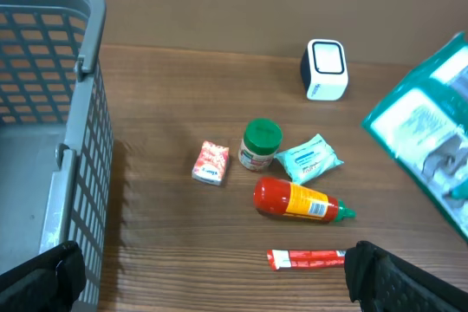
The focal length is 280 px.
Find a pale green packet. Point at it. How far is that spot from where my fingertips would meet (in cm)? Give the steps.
Where the fingertips would meet: at (216, 255), depth ≈ 9.5 cm
Pale green packet: at (309, 159), depth ≈ 54.0 cm
Forward = object depth - fingertip depth = 54.0 - 9.5 = 44.5 cm
Right of the fingertips ≈ 17.6 cm
Down from the fingertips ≈ -2.9 cm
Total distance = √(forward² + right² + down²) = √(44.5² + 17.6² + (-2.9)²) = 47.9 cm
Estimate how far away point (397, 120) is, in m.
0.29
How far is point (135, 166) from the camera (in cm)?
52.8
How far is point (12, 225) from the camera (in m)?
0.44
